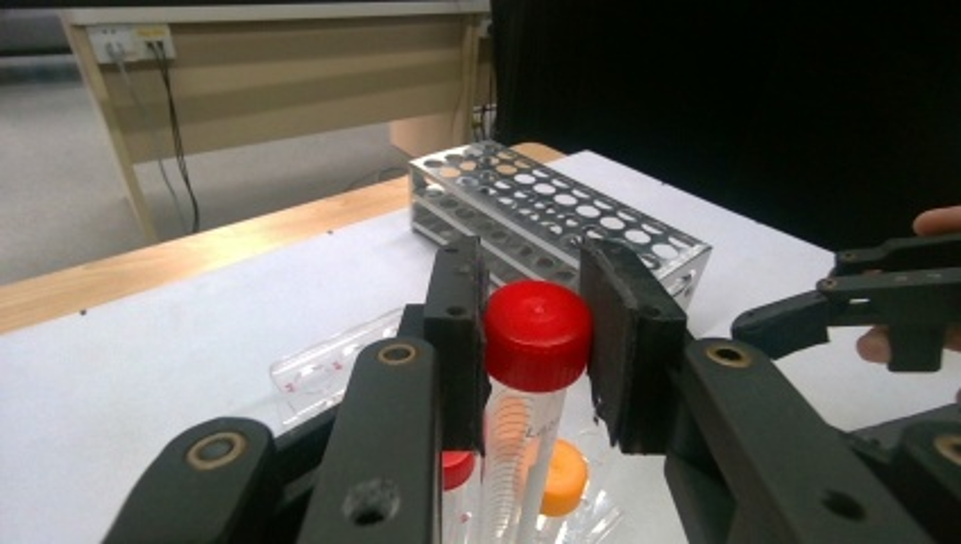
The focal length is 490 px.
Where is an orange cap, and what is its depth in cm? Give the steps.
Location: (570, 465)
Opposite edges: (559, 515), (573, 444)
Apparent size = sqrt((573 - 559)^2 + (515 - 444)^2) = 72 px
Real size: about 2.1 cm
Distance = focal length * real size / apparent size = 490 * 2.1 / 72 = 14.3 cm
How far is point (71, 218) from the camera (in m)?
1.75
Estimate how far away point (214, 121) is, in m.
1.43
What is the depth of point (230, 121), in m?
1.45
